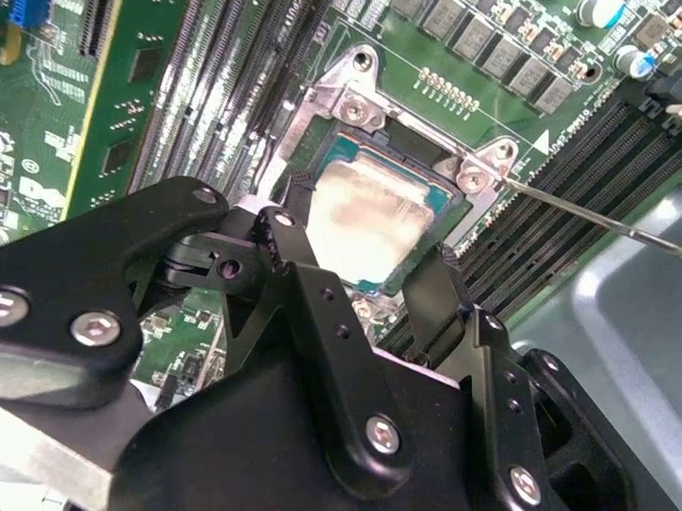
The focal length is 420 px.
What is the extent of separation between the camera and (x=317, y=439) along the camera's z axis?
6.4cm

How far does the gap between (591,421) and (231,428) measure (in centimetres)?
8.1

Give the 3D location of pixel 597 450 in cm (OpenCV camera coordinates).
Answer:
(5.4, 4.2, 8.8)

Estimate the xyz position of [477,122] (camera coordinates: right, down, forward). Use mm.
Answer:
(45, -42, 136)

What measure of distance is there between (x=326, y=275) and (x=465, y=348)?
4.2 cm

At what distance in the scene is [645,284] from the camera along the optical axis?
5.91 inches

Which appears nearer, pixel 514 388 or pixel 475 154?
pixel 514 388

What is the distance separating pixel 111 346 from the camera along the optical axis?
0.058 metres

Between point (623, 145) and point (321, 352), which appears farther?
point (623, 145)

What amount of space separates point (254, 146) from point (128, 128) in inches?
1.48

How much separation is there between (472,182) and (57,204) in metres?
0.150

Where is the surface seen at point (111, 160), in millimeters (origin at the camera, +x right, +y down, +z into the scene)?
(-66, -27, 122)

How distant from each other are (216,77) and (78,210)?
57 millimetres

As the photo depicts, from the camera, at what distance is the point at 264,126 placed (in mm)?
136

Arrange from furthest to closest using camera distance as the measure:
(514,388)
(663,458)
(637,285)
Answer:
(637,285), (663,458), (514,388)

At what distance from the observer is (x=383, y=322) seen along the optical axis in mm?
188

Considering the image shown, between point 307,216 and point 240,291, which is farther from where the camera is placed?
point 307,216

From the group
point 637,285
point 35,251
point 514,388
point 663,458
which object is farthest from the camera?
point 637,285

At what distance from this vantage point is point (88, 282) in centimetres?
6.5

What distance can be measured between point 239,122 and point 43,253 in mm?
83

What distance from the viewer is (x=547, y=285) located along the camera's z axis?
17.4 centimetres

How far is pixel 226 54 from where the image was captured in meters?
0.123

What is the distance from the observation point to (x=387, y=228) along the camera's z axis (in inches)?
5.94
